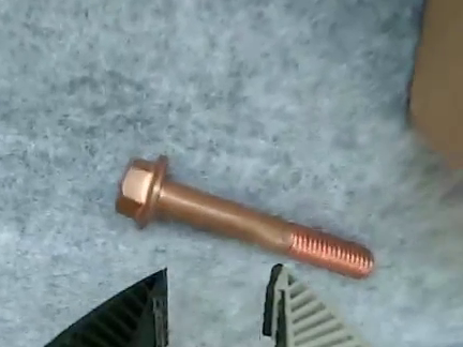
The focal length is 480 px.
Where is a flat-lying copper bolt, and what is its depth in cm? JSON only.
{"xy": [240, 217], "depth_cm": 13.0}
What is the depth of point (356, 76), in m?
0.122
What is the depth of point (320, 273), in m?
0.145
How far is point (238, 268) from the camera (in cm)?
14.5
